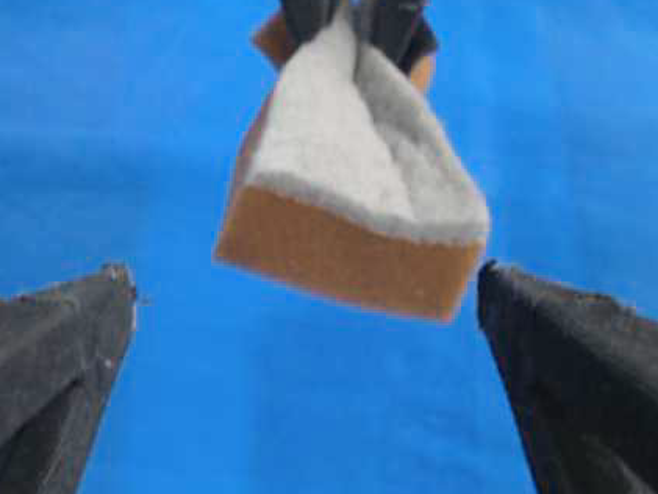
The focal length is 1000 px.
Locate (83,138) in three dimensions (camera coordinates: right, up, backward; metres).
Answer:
(-0.101, 0.045, -0.407)

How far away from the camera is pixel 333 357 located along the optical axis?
363mm

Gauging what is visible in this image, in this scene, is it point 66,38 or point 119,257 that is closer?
point 119,257

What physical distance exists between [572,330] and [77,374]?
0.07 meters

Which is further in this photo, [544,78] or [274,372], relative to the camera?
[544,78]

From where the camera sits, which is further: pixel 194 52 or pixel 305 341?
pixel 194 52

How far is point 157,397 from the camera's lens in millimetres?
349

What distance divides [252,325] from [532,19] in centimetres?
20.3

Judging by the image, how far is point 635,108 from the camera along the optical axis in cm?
43.8

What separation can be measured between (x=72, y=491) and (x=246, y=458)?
203 mm

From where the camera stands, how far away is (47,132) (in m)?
0.41

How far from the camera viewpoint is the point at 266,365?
359mm

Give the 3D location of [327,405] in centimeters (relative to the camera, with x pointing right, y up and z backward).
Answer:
(-0.1, -5.6, -35.3)

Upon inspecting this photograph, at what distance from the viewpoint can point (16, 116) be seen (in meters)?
0.41

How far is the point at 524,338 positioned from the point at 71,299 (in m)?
0.07

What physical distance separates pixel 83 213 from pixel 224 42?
10.3 cm

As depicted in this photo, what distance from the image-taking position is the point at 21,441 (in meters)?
0.14

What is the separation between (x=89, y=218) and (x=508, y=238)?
16.6 cm

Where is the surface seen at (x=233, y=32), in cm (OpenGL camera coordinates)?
(-4.2, 9.5, -43.9)

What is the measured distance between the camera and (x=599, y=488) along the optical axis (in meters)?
0.13

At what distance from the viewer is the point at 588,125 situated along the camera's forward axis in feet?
1.41
